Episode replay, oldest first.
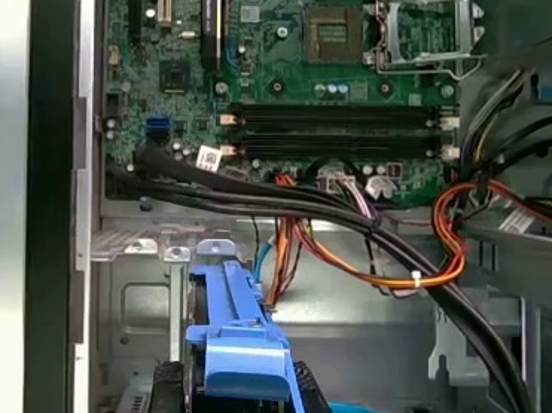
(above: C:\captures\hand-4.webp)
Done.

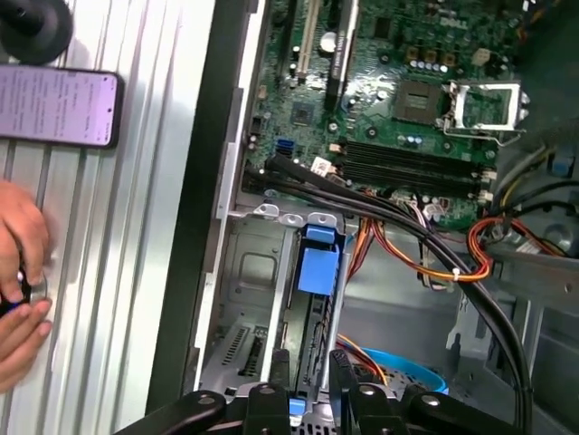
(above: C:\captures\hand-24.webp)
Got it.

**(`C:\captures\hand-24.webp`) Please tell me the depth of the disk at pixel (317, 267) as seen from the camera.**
8.5 inches or so.

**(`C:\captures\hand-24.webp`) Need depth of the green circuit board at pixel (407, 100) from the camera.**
Estimated at 13.8 inches.

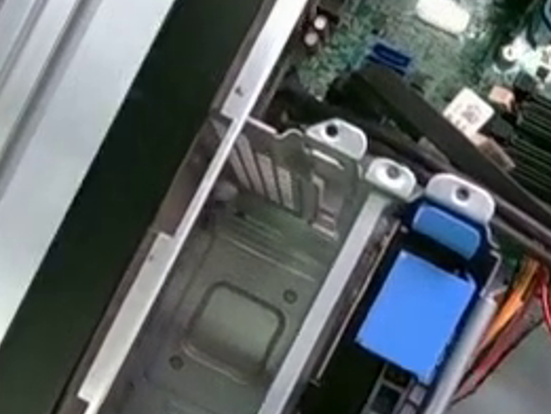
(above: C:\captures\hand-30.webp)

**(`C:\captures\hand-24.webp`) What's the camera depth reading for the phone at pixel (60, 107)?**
Roughly 14.4 inches.

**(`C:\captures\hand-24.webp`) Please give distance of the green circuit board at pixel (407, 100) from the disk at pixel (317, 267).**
Roughly 8.8 inches.

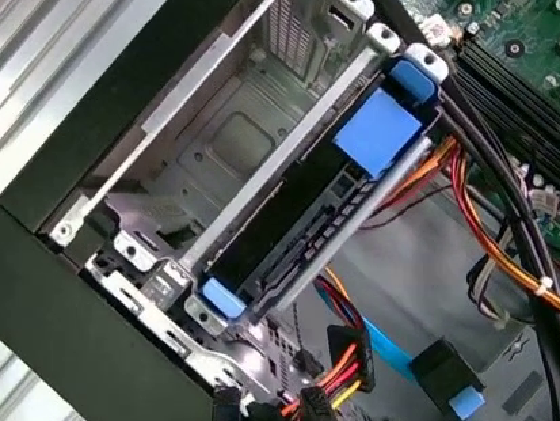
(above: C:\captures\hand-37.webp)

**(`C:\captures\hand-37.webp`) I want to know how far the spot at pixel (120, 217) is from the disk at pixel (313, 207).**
I get 2.8 inches.

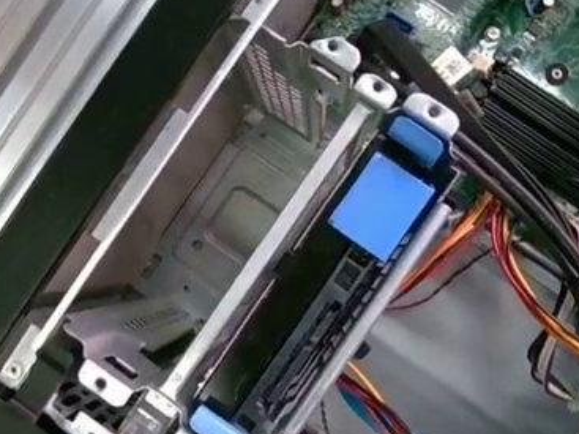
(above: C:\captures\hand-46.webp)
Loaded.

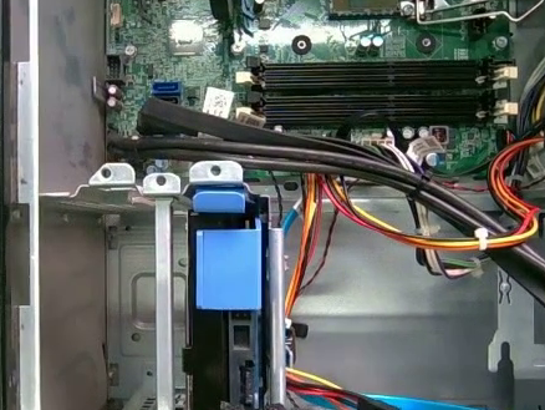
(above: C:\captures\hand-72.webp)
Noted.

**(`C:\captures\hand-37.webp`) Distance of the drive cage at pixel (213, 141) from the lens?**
13.7 inches, roughly.

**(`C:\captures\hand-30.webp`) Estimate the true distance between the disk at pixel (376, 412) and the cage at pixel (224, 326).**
That's roughly 6.3 inches.

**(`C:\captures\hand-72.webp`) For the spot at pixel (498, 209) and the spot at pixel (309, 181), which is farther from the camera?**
The spot at pixel (498, 209), it's more distant.

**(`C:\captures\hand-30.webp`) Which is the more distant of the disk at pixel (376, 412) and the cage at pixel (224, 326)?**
The cage is more distant.

